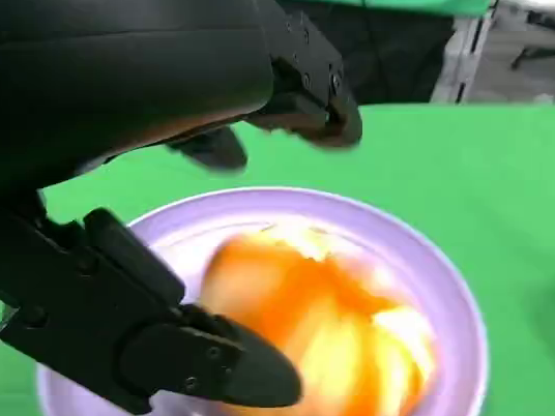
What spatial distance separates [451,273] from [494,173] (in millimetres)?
174

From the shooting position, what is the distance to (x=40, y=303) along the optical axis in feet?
0.258

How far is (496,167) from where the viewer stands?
0.345 meters

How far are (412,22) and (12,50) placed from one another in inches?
34.35

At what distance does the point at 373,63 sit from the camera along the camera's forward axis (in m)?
0.836

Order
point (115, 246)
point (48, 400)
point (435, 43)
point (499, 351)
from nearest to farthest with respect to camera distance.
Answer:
point (115, 246)
point (48, 400)
point (499, 351)
point (435, 43)

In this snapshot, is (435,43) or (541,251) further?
(435,43)

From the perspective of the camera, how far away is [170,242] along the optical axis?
0.800 ft

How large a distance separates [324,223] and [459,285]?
0.090 meters

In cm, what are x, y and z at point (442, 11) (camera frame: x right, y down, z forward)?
(31.7, -37.9, 78.0)

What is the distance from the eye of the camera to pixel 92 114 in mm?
60

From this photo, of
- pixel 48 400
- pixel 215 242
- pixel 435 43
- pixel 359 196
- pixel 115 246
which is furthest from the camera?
pixel 435 43

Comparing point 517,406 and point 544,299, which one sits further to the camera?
point 544,299

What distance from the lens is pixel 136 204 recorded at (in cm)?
29.8

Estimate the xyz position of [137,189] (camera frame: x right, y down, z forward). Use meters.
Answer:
(-0.108, -0.014, 0.314)

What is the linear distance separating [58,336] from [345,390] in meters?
0.099

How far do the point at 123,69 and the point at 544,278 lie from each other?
25.7 cm

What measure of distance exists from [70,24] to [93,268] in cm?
4.6

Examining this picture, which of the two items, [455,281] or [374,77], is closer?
[455,281]

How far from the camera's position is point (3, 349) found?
194mm

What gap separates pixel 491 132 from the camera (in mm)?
404

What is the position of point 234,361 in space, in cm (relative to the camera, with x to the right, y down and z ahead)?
(-1.1, 4.0, 10.4)

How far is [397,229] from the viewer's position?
0.768 ft
